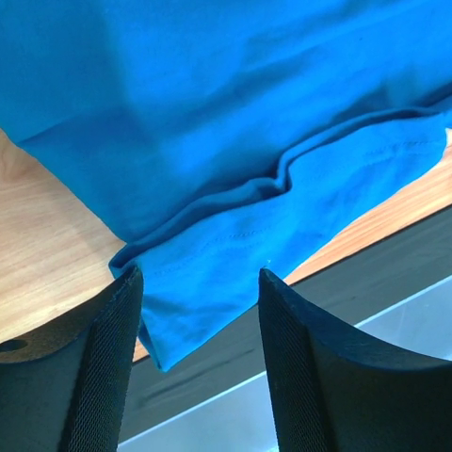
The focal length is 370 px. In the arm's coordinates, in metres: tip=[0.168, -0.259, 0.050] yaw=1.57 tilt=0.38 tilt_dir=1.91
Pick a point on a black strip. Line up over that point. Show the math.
Black strip: at (399, 266)
Where the gripper would land: (190, 259)
Gap right in the picture ≈ 0.196 m
Gap up in the picture ≈ -0.113 m
Picture right, in the arm's axes = (cos(yaw), sin(yaw)) = (cos(1.57), sin(1.57)) = (0.001, 1.000)
Picture up, in the arm's axes = (-sin(yaw), cos(yaw)) = (-1.000, 0.001)
Move = gap right × picture right + gap up × picture up = 0.196 × (0.001, 1.000) + (-0.113) × (-1.000, 0.001) = (0.113, 0.196) m
New position = tip + move = (0.168, -0.259) + (0.113, 0.196) = (0.281, -0.063) m
Length of the move = √(0.113² + 0.196²) = 0.226 m
Lined up to begin with (within 0.02 m)? 0.226 ≥ 0.02, so no
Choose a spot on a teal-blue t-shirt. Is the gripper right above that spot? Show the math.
Teal-blue t-shirt: at (228, 131)
Where the gripper would land: (190, 259)
Gap right in the picture ≈ 0.024 m
Gap up in the picture ≈ 0.046 m
Picture right, in the arm's axes = (cos(yaw), sin(yaw)) = (cos(1.57), sin(1.57)) = (0.001, 1.000)
Picture up, in the arm's axes = (-sin(yaw), cos(yaw)) = (-1.000, 0.001)
Move = gap right × picture right + gap up × picture up = 0.024 × (0.001, 1.000) + 0.046 × (-1.000, 0.001) = (-0.046, 0.024) m
New position = tip + move = (0.168, -0.259) + (-0.046, 0.024) = (0.122, -0.235) m
Length of the move = √((-0.046)² + 0.024²) = 0.052 m
Lined up (within 0.02 m)? 0.052 ≥ 0.02, so no
